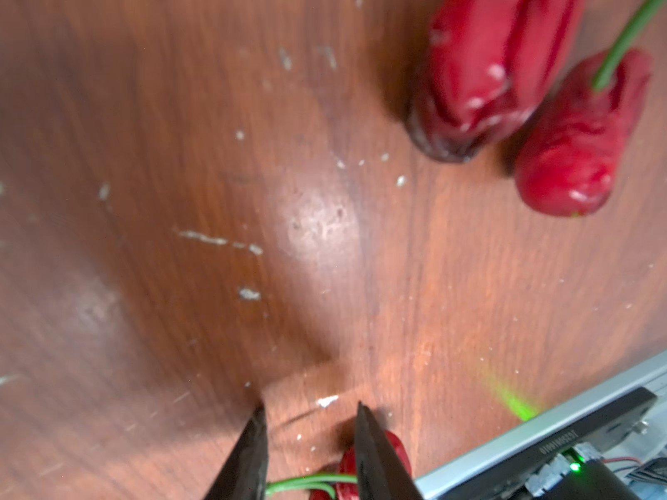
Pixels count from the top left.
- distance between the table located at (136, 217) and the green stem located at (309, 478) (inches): 5
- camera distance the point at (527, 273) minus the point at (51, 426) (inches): 2
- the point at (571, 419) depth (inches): 8
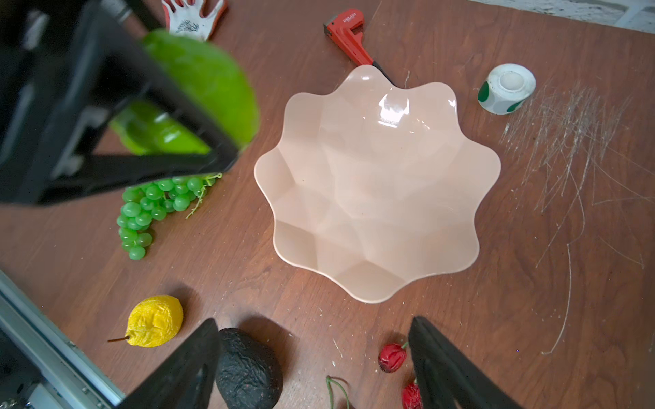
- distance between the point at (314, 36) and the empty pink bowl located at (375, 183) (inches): 11
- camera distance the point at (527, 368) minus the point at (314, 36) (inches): -7
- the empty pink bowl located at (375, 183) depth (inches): 12
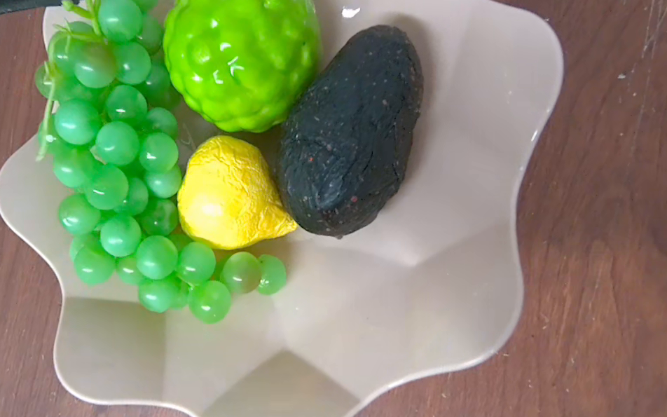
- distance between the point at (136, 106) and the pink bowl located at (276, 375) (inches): 5
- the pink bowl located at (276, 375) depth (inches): 8
